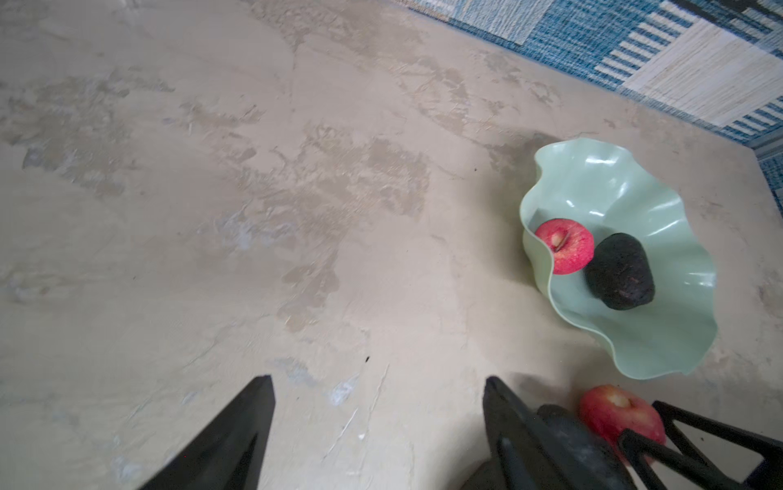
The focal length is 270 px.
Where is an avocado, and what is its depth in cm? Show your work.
Position in the image: (618, 274)
Endpoints: (607, 237), (628, 309)
Size in pixels = sqrt((628 - 607)^2 + (309 - 237)^2) = 75 px
Physical size: about 7.5 cm
Depth = focal length * physical size / size in pixels = 270 * 7.5 / 75 = 27.0 cm
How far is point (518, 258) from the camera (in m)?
0.307
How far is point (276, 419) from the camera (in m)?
0.203
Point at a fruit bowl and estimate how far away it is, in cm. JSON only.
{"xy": [593, 188], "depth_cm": 33.0}
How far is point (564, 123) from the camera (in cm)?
40.7
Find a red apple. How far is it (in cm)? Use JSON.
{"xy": [567, 237], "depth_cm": 26.5}
